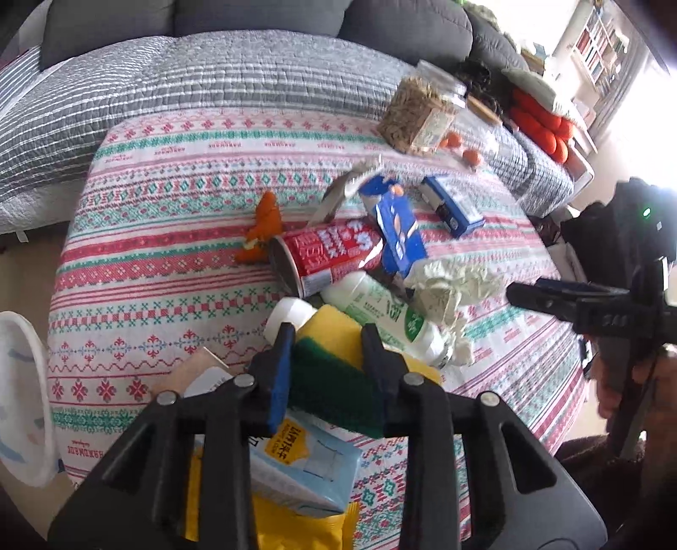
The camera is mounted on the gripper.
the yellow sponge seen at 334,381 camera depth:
0.10 metres.
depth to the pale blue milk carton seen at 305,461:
0.11 metres.
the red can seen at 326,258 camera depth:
0.17 metres.
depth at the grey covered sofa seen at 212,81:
0.30 metres.
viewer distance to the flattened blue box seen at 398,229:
0.21 metres.
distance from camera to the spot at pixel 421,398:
0.06 metres.
